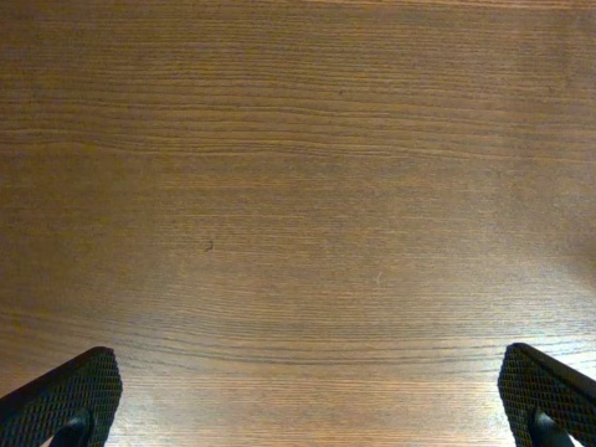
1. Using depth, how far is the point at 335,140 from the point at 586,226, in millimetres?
201 millimetres.
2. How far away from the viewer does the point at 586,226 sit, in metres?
0.295 metres.
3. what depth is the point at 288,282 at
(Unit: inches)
12.2 inches.
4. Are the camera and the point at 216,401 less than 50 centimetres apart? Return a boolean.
True
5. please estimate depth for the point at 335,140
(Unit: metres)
0.292 metres.
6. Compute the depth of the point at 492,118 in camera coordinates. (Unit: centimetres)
28.6 centimetres.
